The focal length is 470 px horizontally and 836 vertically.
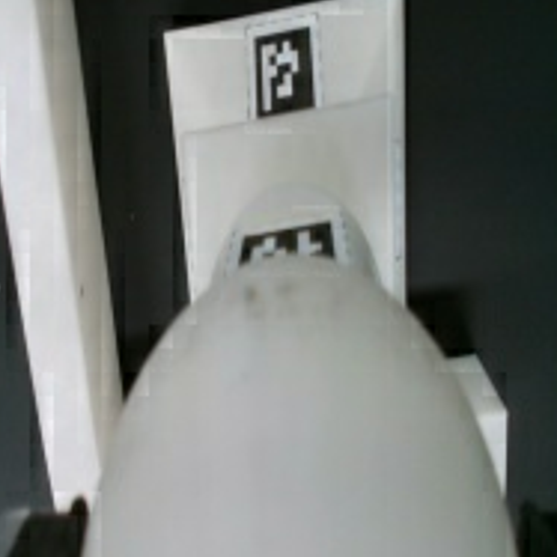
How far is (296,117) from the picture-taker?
0.125 m

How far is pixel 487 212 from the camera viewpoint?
191 millimetres

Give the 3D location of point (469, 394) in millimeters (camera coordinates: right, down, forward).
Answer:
(74, 25, 184)

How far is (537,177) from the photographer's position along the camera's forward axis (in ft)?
0.620

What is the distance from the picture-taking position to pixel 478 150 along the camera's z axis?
0.187 meters

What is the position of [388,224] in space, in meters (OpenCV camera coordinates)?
(0.030, -0.008, 0.128)

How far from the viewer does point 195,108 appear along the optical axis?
0.175m

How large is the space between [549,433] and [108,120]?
0.658ft

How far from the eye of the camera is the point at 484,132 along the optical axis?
186 mm

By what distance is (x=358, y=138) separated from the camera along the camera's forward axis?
12.5 centimetres

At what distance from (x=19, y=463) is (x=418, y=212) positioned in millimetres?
187

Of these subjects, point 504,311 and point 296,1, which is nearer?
point 296,1

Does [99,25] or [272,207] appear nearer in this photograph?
[272,207]

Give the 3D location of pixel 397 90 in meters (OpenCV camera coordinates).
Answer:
(0.044, -0.039, 0.174)

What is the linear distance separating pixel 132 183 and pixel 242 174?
0.080 metres

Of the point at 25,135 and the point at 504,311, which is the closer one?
the point at 25,135

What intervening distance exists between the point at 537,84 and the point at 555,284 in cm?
4.8

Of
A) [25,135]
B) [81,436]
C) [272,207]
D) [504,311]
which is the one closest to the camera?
[272,207]

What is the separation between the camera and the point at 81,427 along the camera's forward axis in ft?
0.578

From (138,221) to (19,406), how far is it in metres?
0.075

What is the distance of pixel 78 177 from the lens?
0.568 feet

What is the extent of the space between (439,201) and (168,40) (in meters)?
0.111

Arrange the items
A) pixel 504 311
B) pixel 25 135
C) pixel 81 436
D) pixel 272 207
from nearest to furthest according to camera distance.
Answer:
pixel 272 207 < pixel 25 135 < pixel 81 436 < pixel 504 311
